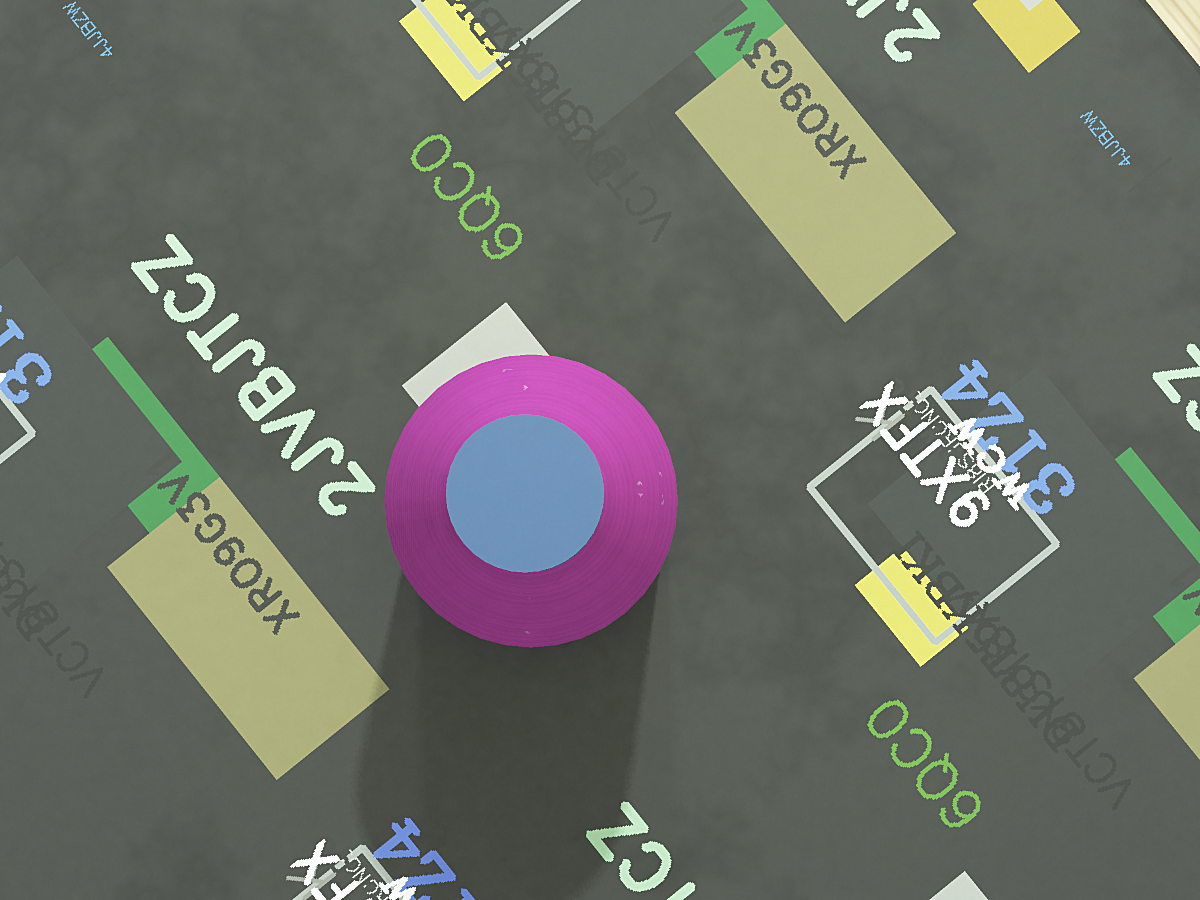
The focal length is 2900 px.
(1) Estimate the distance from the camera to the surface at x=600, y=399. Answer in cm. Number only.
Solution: 58.9
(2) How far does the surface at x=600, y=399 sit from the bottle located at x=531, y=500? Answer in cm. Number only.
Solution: 4.6
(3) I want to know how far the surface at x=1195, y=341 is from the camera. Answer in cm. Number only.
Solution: 70.9
